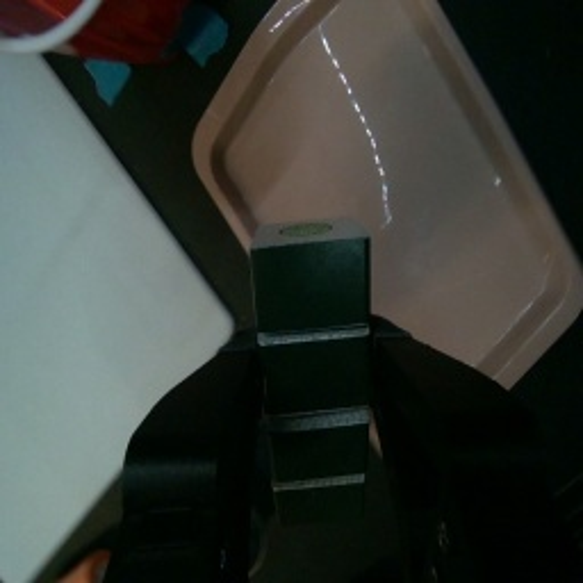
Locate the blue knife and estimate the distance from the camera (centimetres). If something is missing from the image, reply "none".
none
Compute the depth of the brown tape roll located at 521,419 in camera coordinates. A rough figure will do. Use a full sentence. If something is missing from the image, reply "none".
none
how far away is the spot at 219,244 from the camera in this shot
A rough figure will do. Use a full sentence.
The camera sees the spot at 219,244 at a depth of 24 cm.
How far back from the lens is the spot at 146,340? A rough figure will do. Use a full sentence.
From the viewpoint of this photo, the spot at 146,340 is 25 cm away.
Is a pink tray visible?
yes
